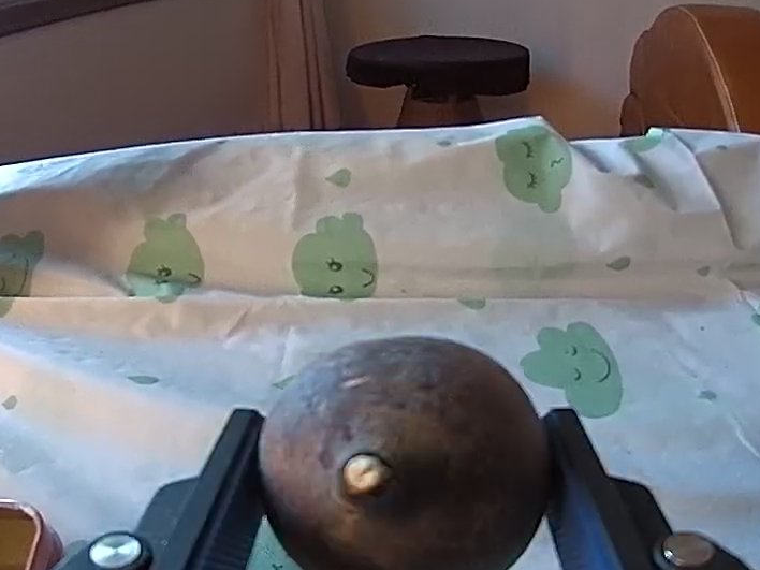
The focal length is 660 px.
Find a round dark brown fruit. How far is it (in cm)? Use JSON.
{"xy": [406, 480], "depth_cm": 8.7}
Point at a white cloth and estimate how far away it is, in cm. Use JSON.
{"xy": [422, 276], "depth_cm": 33.7}
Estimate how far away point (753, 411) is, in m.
0.242
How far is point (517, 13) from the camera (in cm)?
231.0
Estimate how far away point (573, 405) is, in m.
0.258
